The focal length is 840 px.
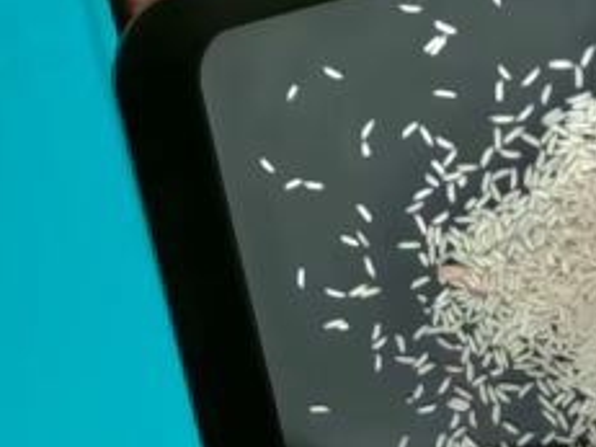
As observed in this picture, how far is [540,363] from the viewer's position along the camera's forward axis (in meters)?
0.261

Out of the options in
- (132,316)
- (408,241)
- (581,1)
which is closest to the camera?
(581,1)

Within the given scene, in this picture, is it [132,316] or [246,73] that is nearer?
[246,73]

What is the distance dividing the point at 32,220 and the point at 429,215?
0.469 feet

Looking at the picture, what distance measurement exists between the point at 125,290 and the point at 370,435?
3.88 inches

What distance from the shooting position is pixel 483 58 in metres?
0.248

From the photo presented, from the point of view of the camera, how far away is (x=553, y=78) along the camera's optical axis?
244mm

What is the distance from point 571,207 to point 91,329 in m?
0.170

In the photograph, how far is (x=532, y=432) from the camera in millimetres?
266

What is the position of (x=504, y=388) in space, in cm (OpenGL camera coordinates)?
(6.4, -5.2, -26.5)

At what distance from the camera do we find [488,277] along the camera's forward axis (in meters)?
0.259

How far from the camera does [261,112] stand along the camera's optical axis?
26.9cm

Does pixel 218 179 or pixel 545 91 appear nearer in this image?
pixel 545 91

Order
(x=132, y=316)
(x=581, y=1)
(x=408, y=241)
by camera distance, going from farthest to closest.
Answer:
(x=132, y=316) > (x=408, y=241) > (x=581, y=1)

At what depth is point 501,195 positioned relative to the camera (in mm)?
254

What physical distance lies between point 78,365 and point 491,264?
154 millimetres

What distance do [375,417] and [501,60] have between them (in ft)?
0.397

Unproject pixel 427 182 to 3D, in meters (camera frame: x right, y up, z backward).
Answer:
(0.039, 0.013, -0.259)

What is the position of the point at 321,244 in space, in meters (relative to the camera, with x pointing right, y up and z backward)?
(0.007, -0.007, -0.273)

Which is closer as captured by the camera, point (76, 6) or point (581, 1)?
point (581, 1)

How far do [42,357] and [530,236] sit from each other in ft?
0.595

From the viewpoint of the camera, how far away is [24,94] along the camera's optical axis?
292 millimetres

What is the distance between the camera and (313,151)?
0.267 metres
